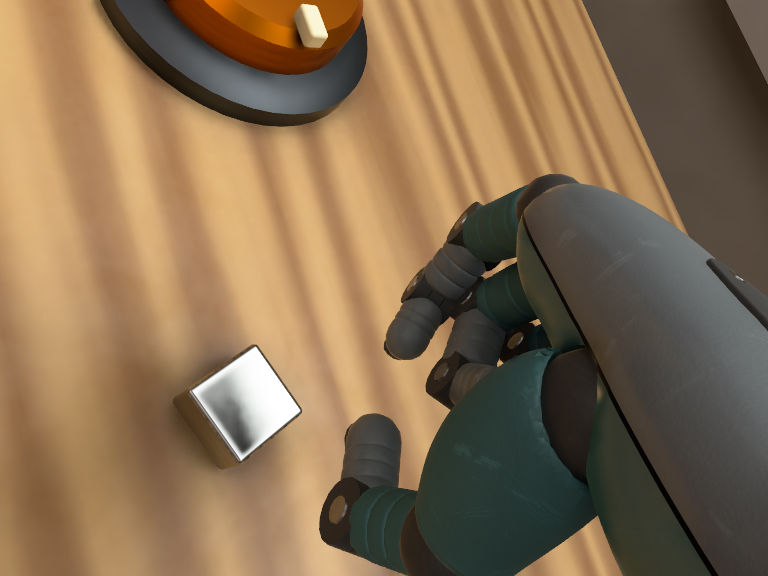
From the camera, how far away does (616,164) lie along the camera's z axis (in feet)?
1.66

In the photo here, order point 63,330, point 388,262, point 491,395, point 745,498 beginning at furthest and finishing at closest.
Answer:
point 388,262 > point 63,330 > point 491,395 > point 745,498

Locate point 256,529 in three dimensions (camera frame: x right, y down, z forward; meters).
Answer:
(-0.051, 0.097, 0.243)

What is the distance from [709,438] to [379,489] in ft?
0.29

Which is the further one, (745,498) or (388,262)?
(388,262)

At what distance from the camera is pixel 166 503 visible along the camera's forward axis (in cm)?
22.8

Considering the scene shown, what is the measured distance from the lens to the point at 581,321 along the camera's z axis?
100 mm

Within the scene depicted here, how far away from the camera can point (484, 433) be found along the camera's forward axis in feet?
0.33

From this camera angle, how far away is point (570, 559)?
33.1 centimetres

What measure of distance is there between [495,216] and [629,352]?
0.239 ft

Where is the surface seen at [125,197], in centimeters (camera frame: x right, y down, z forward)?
(-11.0, -3.9, 25.8)

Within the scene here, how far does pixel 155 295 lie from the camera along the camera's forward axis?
25.2cm

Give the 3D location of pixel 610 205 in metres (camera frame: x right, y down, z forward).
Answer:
(0.044, -0.016, 0.119)

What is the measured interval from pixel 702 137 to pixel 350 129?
1.62 metres

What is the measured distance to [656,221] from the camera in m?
0.12

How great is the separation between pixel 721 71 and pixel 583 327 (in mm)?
1820

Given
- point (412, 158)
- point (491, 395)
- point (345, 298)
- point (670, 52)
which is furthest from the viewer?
point (670, 52)

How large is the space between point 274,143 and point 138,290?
0.11 metres

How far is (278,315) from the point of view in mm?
281

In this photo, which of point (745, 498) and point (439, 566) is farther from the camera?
point (439, 566)

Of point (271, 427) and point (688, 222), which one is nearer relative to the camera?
point (271, 427)

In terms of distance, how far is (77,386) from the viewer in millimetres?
224

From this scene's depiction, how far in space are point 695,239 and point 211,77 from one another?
1731 millimetres
